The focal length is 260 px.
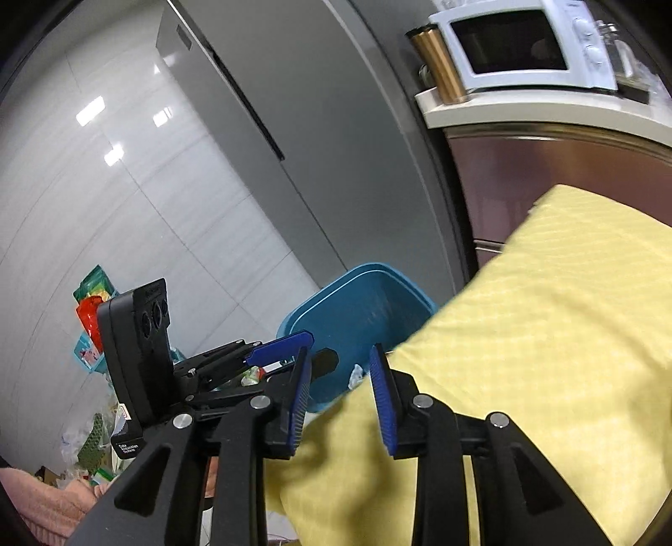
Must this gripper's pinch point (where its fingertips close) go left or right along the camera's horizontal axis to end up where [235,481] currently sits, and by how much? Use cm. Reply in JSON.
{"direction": "left", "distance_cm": 2.6}

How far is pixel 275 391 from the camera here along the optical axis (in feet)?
0.299

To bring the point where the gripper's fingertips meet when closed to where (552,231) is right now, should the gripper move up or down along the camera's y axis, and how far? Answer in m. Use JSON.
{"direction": "up", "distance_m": 0.097}

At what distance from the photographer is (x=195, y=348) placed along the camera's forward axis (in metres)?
1.130

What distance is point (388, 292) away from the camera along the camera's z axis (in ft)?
1.268

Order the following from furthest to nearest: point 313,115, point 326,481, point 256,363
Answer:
point 313,115 > point 256,363 > point 326,481

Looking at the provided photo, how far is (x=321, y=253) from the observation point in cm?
113.1

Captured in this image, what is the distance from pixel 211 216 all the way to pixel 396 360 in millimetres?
1142

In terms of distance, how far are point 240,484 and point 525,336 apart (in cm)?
19.0

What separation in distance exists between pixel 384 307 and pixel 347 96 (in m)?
0.453

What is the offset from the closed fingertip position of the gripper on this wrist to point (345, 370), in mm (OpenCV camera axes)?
(13, 110, 327)

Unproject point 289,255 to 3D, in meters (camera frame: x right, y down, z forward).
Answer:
(-0.259, -0.190, 1.354)

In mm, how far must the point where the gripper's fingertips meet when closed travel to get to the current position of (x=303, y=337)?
102

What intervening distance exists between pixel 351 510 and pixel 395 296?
291mm

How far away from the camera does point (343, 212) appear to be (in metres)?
0.798

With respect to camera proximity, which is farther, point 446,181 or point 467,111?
point 446,181

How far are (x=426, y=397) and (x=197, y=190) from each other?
4.046 feet

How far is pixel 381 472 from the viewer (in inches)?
5.27

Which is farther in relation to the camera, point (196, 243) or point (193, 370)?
point (196, 243)

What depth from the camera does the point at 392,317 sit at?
16.96 inches

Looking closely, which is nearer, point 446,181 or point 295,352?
point 295,352

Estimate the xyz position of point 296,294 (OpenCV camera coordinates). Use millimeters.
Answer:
(-231, 20, 1434)

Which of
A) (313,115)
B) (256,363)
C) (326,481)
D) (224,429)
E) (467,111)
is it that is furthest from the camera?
(313,115)

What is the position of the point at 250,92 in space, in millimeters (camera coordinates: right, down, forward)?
(-271, -615, 591)

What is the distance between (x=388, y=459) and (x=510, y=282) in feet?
0.551

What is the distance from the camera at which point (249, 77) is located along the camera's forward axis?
53.5 centimetres

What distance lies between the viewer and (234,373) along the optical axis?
0.192 m
